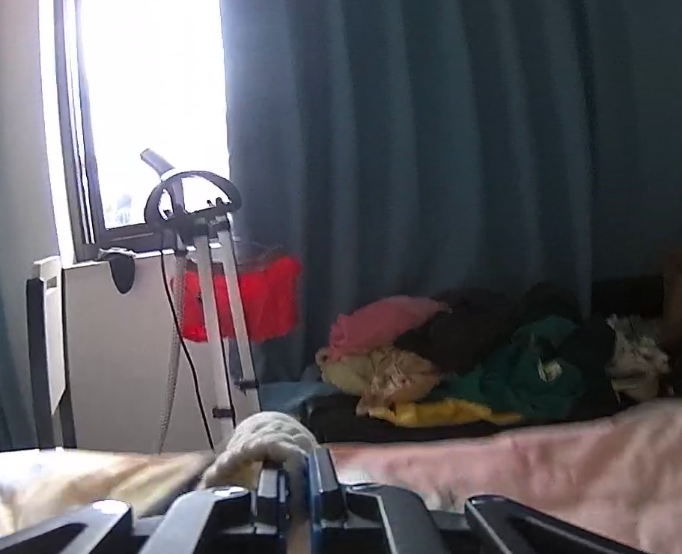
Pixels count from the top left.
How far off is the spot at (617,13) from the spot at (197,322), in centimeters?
Straight-line distance, the spot at (197,322) to the spot at (617,13): 171.4 centimeters.
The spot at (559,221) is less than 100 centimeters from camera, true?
No
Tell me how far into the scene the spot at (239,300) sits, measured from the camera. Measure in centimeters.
In camera coordinates, the spot at (239,300) has a depth of 133.9 centimeters.
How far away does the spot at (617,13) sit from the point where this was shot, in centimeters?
The spot at (617,13) appears at a camera distance of 162.1 centimeters.
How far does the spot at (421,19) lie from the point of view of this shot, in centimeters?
Measured from the camera, the spot at (421,19) is 161.0 centimeters away.
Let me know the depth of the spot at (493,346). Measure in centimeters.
In this image, the depth of the spot at (493,346) is roughly 137.5 centimeters.
